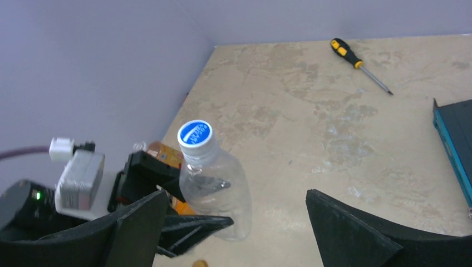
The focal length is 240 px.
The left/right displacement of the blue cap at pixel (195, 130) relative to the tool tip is 3.3 centimetres to the left.
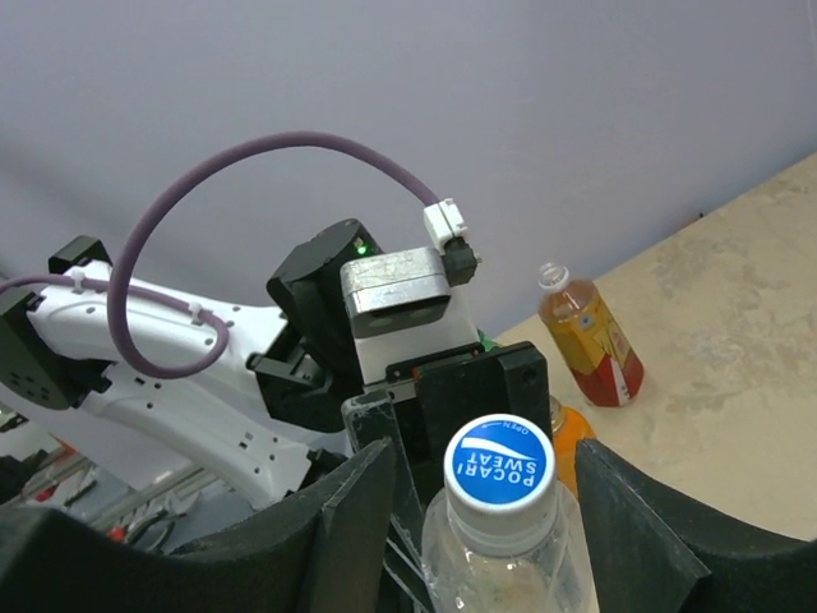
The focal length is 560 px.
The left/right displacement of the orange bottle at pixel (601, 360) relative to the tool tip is 11.9 centimetres to the right.
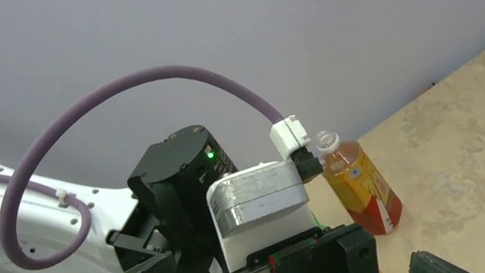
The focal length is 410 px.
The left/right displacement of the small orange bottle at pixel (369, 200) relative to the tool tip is 10.3 centimetres to the right.
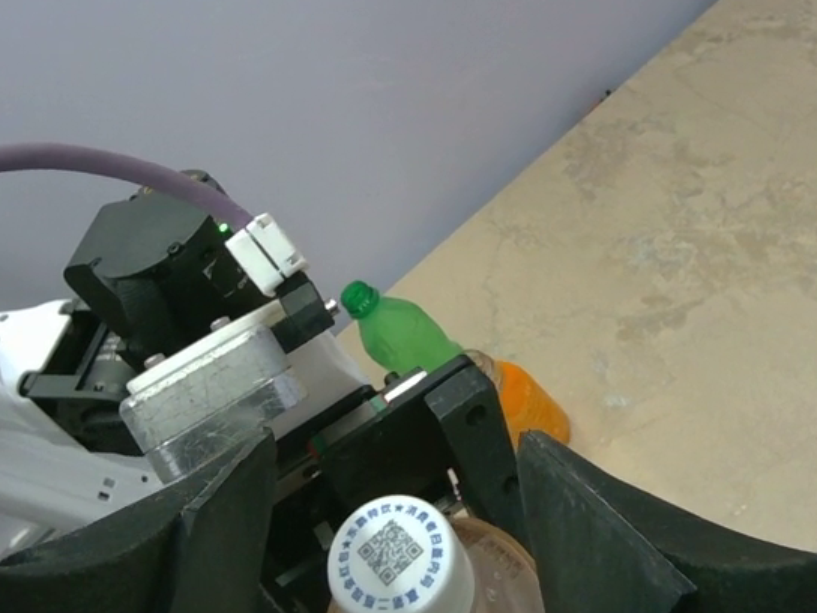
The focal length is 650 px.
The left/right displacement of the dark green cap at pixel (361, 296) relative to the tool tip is 3.1 centimetres to the left.
